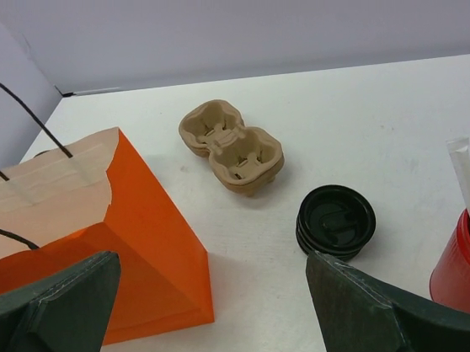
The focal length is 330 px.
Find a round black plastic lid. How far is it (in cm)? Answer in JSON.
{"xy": [337, 218], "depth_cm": 41.8}
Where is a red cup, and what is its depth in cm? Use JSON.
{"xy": [456, 280], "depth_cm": 31.1}
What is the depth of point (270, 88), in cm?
68.8
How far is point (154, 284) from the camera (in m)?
0.336
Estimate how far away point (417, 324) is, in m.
0.067
